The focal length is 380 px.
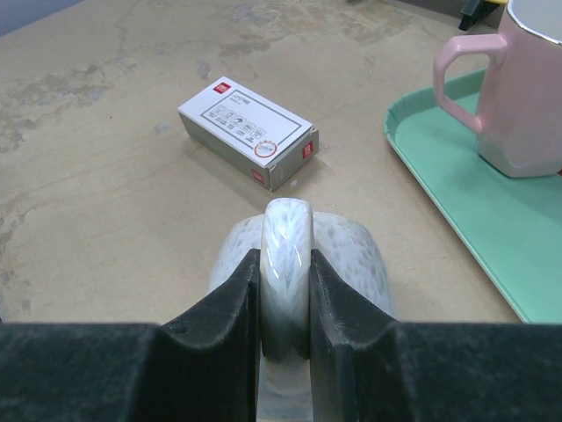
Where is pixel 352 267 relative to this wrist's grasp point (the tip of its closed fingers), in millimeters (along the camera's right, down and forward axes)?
(29, 6, 12)

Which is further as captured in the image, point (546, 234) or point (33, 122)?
point (33, 122)

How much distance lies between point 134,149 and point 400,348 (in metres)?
0.36

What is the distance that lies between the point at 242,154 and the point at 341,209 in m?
0.09

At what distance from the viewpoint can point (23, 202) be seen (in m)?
0.34

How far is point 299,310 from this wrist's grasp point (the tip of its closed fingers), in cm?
6.3

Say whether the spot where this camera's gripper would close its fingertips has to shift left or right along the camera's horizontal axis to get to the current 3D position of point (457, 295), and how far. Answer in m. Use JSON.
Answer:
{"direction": "right", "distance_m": 0.111}

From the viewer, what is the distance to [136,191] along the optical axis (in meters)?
0.33

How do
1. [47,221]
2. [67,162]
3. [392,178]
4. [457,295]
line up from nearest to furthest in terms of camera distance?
[457,295]
[392,178]
[47,221]
[67,162]

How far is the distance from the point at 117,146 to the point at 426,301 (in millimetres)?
301

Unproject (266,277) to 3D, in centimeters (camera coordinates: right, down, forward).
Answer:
(-0.4, 2.0, 11.4)

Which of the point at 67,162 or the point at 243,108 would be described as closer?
the point at 243,108

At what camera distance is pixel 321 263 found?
0.399 feet

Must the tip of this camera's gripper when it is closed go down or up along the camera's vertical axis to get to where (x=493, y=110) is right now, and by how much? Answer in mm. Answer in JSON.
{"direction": "up", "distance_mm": 84}

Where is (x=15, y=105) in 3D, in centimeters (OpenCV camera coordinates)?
(-29.4, -11.7, 42.6)

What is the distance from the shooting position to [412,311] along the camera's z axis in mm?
236

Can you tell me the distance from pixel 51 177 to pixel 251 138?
0.647ft

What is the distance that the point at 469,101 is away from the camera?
13.12 inches

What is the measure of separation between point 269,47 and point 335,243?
1.075ft

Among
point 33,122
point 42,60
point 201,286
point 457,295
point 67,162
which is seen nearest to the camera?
point 457,295

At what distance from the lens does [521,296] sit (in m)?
0.23

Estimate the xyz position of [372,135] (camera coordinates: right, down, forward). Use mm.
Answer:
(79, -65, 328)

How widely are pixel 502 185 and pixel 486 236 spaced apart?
0.158ft

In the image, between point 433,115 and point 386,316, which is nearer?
point 386,316

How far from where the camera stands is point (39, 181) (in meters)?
0.35

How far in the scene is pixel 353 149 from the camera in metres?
0.32

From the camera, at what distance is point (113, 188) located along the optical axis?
0.33 metres
